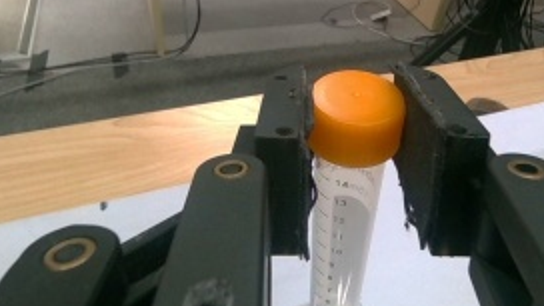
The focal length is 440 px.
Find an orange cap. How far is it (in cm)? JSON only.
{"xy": [361, 109], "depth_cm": 8.9}
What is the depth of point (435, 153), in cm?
7.7
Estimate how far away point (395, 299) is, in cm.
24.9
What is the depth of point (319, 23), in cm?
189.8
